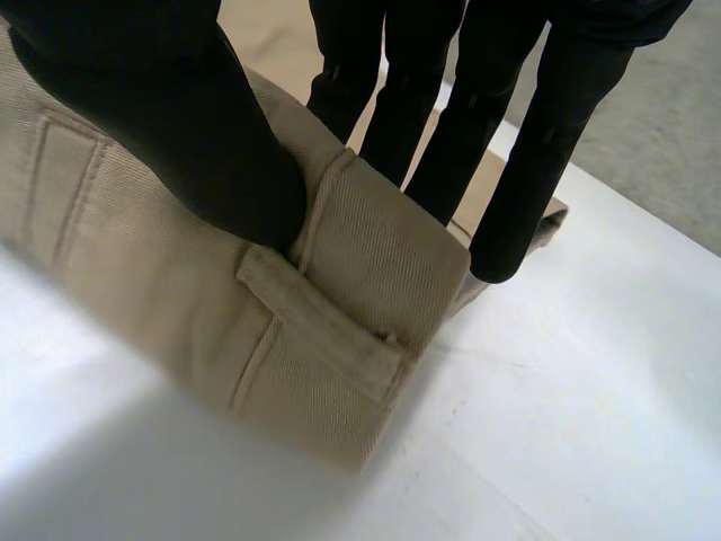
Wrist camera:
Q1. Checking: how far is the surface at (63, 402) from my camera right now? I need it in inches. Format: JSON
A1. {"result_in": 5}

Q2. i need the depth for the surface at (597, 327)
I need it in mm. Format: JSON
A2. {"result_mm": 273}

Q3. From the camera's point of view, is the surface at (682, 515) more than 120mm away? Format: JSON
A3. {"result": true}

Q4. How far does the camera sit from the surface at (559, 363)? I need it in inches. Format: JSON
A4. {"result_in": 9}

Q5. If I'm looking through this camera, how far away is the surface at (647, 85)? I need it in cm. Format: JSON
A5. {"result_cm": 52}

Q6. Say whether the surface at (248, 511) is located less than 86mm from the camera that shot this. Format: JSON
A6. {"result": false}

